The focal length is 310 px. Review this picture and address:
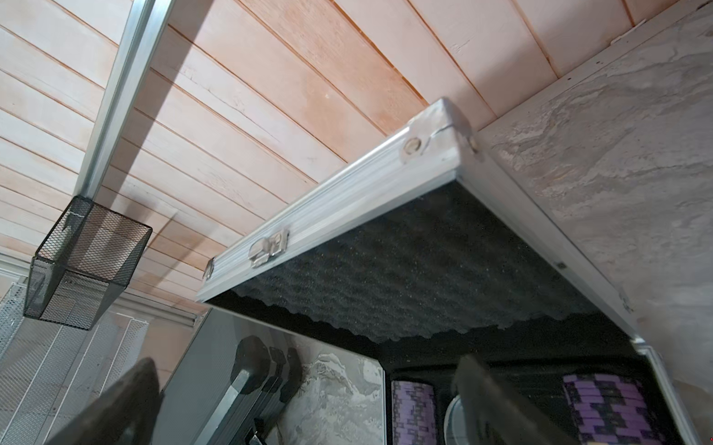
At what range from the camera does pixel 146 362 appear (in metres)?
0.086

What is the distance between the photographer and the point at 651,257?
0.259m

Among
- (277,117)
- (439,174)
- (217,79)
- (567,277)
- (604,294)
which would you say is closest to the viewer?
(439,174)

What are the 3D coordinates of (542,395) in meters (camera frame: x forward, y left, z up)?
(0.262, -0.136, -0.120)

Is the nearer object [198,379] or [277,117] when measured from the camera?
[277,117]

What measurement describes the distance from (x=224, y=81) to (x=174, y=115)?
98mm

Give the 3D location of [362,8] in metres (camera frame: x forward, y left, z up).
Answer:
(0.313, -0.005, 0.209)

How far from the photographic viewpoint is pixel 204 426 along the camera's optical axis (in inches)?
16.55

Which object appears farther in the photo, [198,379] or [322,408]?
[198,379]

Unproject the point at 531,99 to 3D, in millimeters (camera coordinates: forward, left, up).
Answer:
(384, -200, 136)

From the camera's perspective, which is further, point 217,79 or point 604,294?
point 217,79

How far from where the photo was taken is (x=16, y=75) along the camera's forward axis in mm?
333

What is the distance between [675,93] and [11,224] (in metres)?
1.024

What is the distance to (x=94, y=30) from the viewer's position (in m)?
0.303

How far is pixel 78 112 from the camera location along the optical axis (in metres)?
0.379

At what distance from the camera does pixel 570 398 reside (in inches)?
8.97

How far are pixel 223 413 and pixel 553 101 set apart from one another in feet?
1.759

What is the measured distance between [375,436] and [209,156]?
16.28 inches

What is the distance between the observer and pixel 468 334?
0.281 m

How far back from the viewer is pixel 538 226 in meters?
0.132

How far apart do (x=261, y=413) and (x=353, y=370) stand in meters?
0.149

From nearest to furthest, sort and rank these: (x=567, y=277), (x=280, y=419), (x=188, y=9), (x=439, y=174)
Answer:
(x=439, y=174) → (x=567, y=277) → (x=188, y=9) → (x=280, y=419)

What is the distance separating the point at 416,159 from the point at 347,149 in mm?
359
